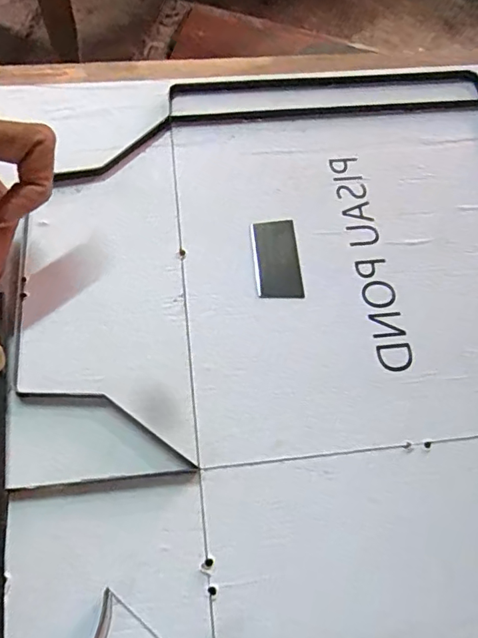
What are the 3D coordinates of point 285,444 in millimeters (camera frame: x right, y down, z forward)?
(21, 56, 238)

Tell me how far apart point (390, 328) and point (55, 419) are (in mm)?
165

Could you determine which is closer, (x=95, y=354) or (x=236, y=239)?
(x=95, y=354)

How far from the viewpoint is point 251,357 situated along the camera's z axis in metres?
0.256

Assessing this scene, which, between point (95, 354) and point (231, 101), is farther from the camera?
point (231, 101)

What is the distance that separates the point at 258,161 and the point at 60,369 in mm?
161

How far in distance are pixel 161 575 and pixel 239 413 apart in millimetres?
73

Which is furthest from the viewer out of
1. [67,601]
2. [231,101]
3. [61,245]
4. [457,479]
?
[231,101]

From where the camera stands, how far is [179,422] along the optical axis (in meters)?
0.238

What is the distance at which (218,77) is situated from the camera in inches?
12.87

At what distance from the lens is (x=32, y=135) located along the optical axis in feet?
0.748

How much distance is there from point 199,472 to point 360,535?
73 millimetres

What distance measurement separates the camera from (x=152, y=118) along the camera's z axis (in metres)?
0.312

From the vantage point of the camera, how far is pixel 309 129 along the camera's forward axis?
31.8 cm

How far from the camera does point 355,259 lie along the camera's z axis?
280 millimetres

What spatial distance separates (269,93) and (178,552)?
0.860 ft

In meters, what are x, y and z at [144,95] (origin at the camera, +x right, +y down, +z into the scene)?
(-0.058, -0.138, 0.318)

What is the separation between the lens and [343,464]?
0.236 m

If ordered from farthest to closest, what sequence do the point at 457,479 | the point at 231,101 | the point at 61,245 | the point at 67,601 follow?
1. the point at 231,101
2. the point at 61,245
3. the point at 457,479
4. the point at 67,601

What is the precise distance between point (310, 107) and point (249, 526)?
0.243 metres

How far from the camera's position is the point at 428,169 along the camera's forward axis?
307 mm

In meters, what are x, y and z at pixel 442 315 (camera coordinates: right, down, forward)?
(0.103, -0.002, 0.268)

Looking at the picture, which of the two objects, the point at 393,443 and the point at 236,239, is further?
the point at 236,239
